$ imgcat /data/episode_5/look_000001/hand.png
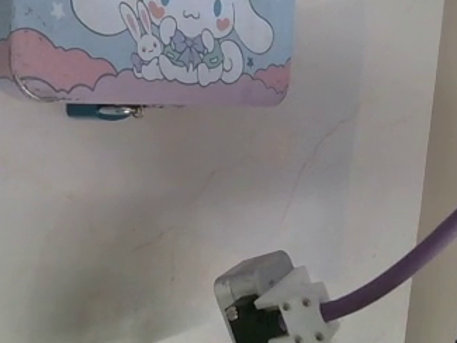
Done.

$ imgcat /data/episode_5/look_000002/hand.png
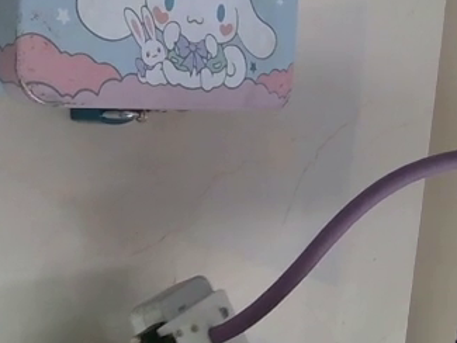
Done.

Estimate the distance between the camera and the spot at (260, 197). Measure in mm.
Approx. 439 mm.
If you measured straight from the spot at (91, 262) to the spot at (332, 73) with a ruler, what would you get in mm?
Approx. 289 mm.
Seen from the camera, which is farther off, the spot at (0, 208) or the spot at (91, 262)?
The spot at (91, 262).
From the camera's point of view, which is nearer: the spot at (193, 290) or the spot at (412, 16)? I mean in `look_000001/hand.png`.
The spot at (193, 290).
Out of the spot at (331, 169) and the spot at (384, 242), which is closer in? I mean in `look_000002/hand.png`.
The spot at (331, 169).
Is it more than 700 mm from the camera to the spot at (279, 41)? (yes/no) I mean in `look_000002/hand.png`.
No.
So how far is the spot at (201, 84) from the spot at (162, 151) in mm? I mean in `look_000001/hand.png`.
Approx. 99 mm.
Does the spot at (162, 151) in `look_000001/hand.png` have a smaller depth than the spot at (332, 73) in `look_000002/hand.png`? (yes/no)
Yes.
